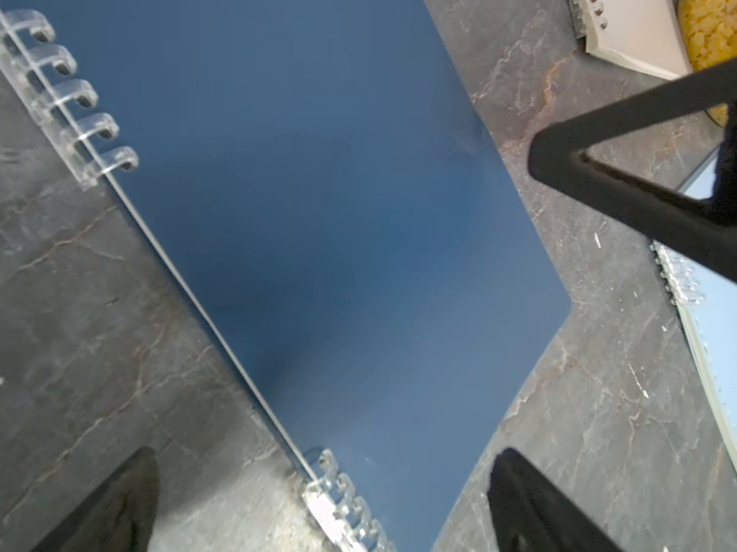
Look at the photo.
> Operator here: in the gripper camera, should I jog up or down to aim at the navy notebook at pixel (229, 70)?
Up.
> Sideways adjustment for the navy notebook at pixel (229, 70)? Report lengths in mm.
34 mm left.
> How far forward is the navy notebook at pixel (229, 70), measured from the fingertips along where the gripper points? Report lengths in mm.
87 mm.
